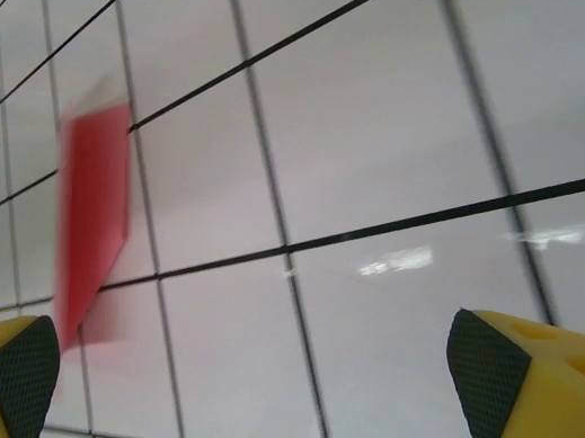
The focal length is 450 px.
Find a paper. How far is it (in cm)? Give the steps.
Pixel: (92, 217)
Endpoints: (90, 307), (98, 81)
Size in pixels = sqrt((98 - 90)^2 + (307 - 81)^2) = 226 px
Actual size ≈ 16.7 cm
Depth = focal length * actual size / size in pixels = 450 * 16.7 / 226 = 33.3 cm
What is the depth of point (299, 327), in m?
0.211
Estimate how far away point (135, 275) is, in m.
0.292
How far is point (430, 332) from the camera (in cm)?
17.4
